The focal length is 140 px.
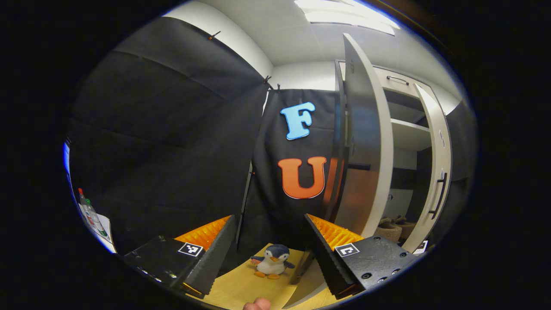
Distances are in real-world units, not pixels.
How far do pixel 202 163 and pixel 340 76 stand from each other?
77.7cm

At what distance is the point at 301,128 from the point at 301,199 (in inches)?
23.46

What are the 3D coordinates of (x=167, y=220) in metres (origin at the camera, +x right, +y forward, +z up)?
(-0.546, 0.463, -0.369)

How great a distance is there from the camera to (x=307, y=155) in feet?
3.171

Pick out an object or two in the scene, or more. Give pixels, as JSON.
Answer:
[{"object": "wooden floor", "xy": [241, 286]}, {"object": "toy penguin", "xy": [272, 261]}]

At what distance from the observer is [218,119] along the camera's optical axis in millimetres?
702

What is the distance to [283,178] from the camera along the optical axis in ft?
3.149

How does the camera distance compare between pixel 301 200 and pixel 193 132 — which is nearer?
pixel 193 132

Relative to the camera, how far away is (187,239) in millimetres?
77

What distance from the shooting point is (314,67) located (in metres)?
1.464

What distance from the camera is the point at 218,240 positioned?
0.088 meters

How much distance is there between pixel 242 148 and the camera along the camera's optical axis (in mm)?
905

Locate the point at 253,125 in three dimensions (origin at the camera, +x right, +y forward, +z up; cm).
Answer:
(-15.8, 98.5, 25.8)

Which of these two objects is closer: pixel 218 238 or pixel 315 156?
pixel 218 238

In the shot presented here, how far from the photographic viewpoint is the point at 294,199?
911mm

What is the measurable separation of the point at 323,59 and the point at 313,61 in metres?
0.168

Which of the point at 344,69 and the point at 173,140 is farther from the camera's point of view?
the point at 173,140

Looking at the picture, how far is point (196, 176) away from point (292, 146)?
0.691 meters
